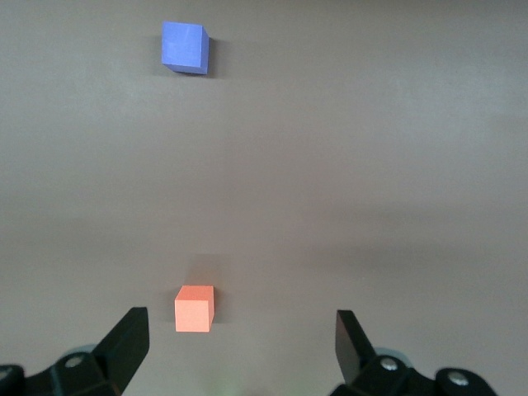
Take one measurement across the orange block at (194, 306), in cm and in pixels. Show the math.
Actual size ≈ 8.1 cm
Edge pixels: (194, 285), (194, 331)
Size in pixels = 331 - 285 = 46 px
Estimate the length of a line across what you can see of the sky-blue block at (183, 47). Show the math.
Actual size ≈ 7.0 cm
Edge pixels: (162, 47), (208, 47)
Size in pixels = 208 - 162 = 46 px
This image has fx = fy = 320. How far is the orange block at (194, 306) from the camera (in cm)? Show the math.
Depth = focal length × actual size / size in pixels = 320 × 8.1 / 46 = 56.3 cm
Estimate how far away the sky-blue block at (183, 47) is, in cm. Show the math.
Depth = focal length × actual size / size in pixels = 320 × 7.0 / 46 = 48.7 cm
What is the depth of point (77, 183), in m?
0.575
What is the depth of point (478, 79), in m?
0.546
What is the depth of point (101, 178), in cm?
57.4
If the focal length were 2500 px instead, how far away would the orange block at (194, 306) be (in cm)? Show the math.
Depth = focal length × actual size / size in pixels = 2500 × 8.1 / 46 = 440.2 cm
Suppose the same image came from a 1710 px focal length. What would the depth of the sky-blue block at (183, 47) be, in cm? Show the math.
Depth = focal length × actual size / size in pixels = 1710 × 7.0 / 46 = 260.2 cm
